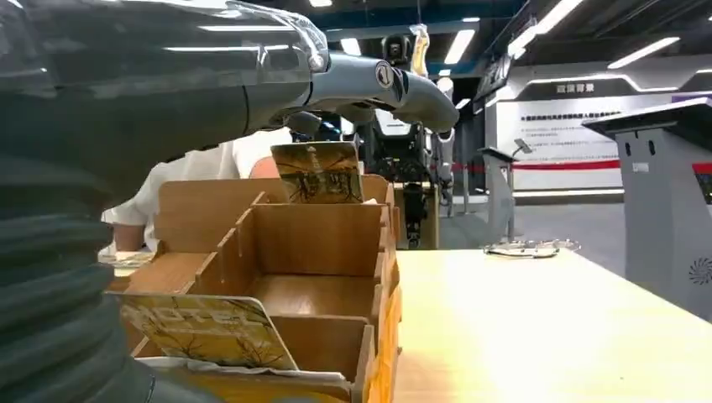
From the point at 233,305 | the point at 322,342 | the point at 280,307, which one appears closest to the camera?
the point at 233,305

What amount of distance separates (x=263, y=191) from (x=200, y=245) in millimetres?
76

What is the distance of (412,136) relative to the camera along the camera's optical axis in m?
2.19

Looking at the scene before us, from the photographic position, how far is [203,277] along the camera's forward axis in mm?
207

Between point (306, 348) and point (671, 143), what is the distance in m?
1.45

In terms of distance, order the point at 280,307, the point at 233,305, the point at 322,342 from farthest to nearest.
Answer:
1. the point at 280,307
2. the point at 322,342
3. the point at 233,305

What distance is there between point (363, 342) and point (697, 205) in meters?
1.51

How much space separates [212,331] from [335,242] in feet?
0.47

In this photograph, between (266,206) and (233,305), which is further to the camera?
(266,206)

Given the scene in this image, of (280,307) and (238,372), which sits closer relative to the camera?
(238,372)

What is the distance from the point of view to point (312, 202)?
26.7cm

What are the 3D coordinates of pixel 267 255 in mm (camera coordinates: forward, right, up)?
(278, -67, -40)

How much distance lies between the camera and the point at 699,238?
118.6 centimetres

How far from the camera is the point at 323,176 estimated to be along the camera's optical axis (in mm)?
250

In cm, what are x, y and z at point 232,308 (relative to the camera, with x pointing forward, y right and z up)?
(11.7, -4.0, -3.4)

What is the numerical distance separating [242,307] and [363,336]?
6.0cm

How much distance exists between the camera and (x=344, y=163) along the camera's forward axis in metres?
0.24

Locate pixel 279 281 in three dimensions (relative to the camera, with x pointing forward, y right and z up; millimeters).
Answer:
(271, -57, -58)

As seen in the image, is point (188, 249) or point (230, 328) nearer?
point (230, 328)

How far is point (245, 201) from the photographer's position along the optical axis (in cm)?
29.9

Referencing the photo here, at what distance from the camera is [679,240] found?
1.18 m

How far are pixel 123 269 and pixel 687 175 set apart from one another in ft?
5.12

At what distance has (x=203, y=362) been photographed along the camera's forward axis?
0.15 metres
